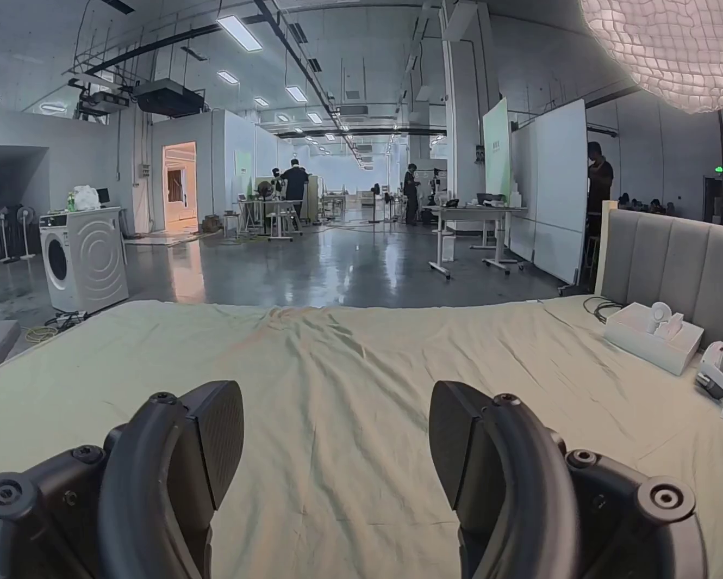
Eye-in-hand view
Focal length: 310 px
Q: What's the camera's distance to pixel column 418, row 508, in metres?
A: About 0.35 metres from the camera.
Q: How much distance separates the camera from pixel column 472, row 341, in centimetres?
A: Around 81 centimetres.
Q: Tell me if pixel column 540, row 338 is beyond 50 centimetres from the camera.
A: Yes.
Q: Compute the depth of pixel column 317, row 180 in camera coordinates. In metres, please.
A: About 6.64 metres.
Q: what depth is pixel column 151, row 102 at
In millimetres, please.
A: I'd say 4846 millimetres.
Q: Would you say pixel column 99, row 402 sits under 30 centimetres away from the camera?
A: No.
